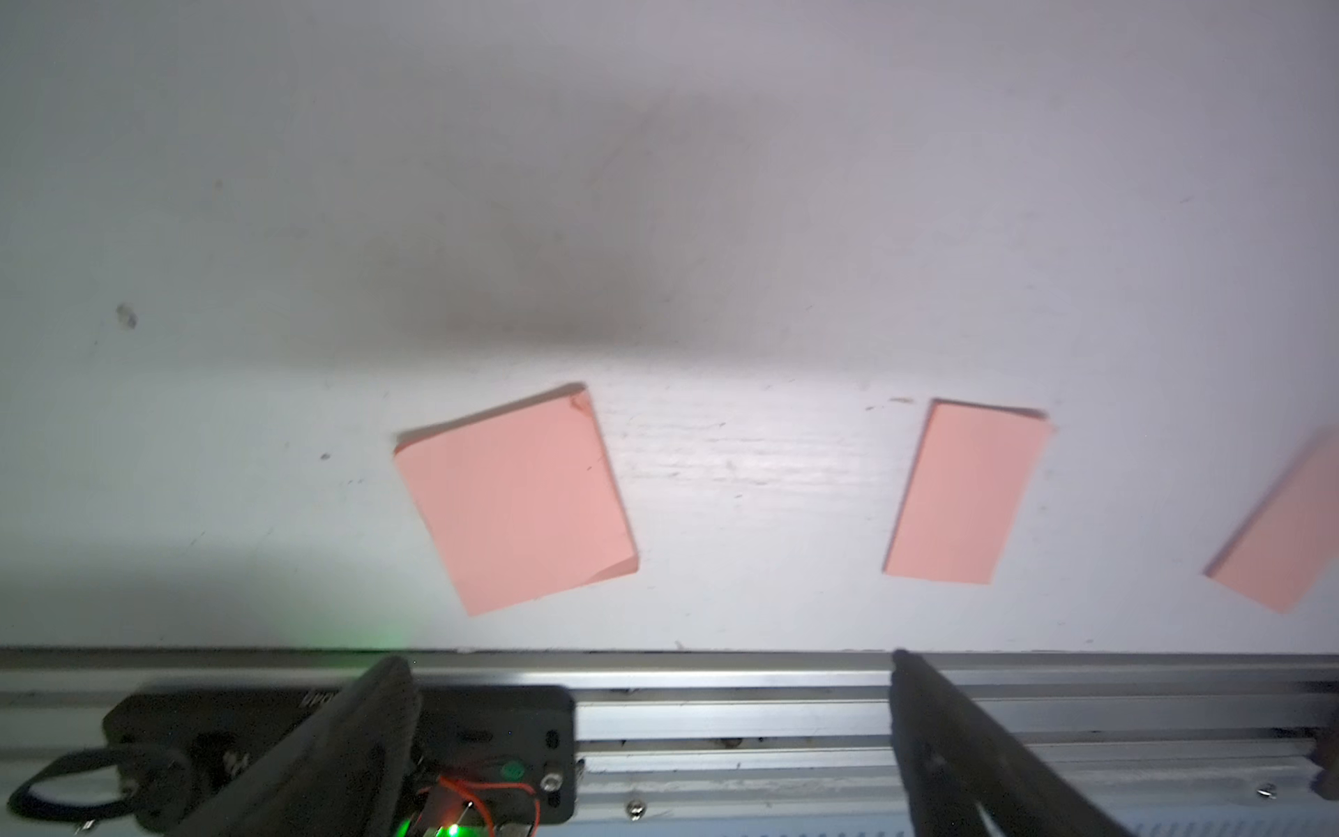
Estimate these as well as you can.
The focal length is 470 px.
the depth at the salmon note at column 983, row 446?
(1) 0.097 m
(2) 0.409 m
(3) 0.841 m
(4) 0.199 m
(4)
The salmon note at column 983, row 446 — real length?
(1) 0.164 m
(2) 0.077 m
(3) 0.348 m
(2)
